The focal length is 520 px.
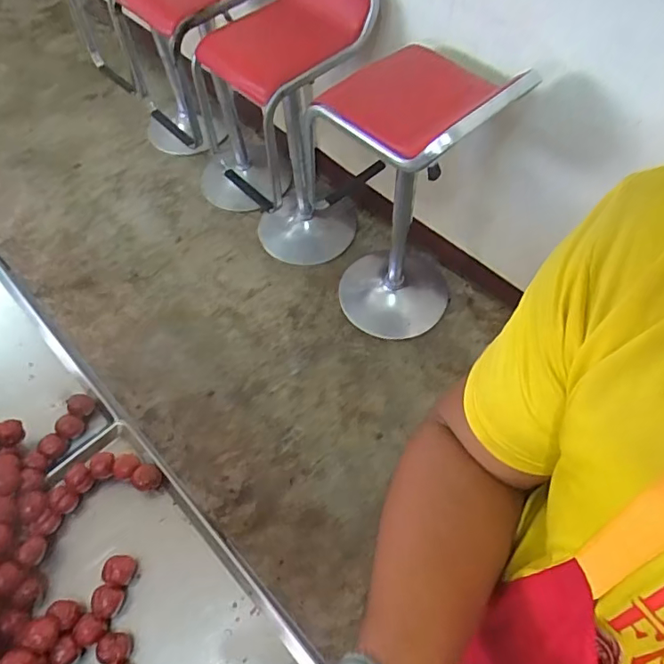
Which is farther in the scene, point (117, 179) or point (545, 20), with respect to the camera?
point (117, 179)

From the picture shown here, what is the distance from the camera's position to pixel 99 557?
66.6 centimetres

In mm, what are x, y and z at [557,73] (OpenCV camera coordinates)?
(509, -584, 1176)

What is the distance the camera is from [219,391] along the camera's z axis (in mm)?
1604

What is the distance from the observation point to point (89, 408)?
765 mm

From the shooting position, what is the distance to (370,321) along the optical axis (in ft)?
5.749

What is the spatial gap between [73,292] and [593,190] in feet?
5.488

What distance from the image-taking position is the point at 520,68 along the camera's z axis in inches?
50.24

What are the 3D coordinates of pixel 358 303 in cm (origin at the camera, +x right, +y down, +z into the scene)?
(9.1, -10.1, 181.4)

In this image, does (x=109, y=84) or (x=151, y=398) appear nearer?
(x=151, y=398)

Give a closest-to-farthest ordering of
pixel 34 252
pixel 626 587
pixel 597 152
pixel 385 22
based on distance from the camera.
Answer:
1. pixel 626 587
2. pixel 597 152
3. pixel 385 22
4. pixel 34 252

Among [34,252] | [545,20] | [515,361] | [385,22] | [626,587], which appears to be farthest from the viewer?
[34,252]

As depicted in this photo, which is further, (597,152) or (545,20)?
(597,152)

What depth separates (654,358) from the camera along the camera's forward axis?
260 mm

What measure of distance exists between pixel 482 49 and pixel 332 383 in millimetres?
994

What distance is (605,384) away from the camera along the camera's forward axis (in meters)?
0.279

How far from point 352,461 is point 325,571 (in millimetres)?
302

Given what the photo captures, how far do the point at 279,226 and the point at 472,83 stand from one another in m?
0.892

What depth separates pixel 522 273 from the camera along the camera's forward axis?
1.602 m

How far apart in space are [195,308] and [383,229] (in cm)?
76.3

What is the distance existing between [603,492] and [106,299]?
185.1cm

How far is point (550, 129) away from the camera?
4.231 ft

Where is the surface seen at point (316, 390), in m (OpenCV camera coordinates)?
(-0.049, 0.182, 1.627)
